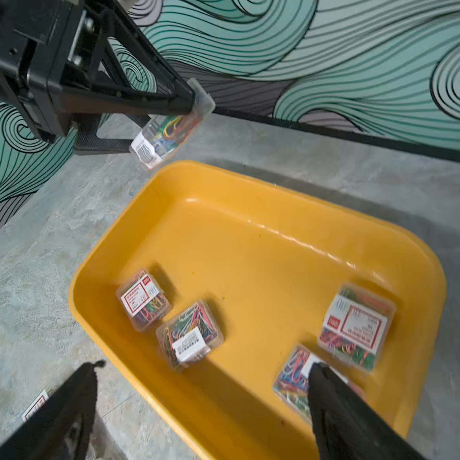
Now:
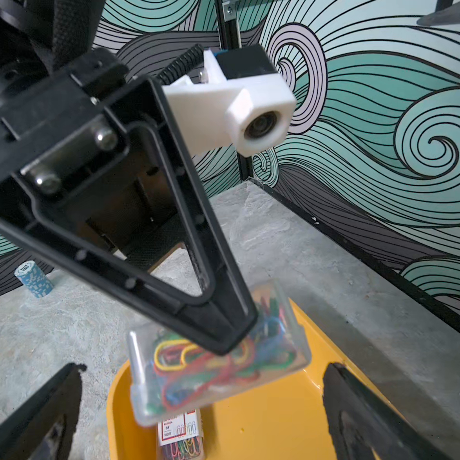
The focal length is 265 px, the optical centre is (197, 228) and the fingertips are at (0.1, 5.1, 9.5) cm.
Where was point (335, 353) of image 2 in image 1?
[246, 179]
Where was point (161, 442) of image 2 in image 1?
[132, 314]
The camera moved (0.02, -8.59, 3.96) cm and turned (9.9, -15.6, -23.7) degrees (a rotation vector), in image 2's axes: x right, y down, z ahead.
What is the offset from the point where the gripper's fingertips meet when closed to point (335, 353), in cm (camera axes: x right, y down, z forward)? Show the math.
Same point in image 1: (246, 179)
Lens distortion: small, but non-square pixels can throw off triangulation
Depth by eye ≈ 27.8 cm
Right of the camera ≈ 14.5 cm
Down from the camera ≈ 12.3 cm
Offset = (right, down, depth) - fingertips = (14.5, 12.3, 27.8) - (0.1, 5.1, 9.5) = (14.4, 7.2, 18.3) cm
Would the fingertips close on that exact spot? no
